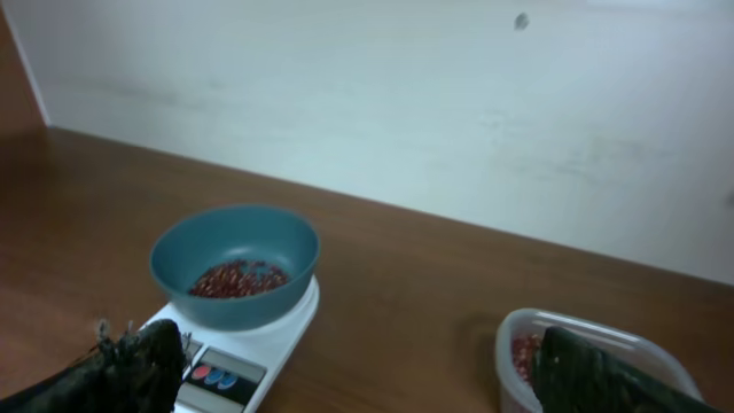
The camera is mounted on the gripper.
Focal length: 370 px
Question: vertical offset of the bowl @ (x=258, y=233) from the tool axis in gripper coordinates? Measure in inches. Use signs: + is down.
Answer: 6.1

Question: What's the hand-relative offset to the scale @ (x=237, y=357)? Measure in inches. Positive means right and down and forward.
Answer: (-4.9, 8.5, 7.7)

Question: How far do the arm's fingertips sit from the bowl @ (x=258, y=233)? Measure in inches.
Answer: 15.5

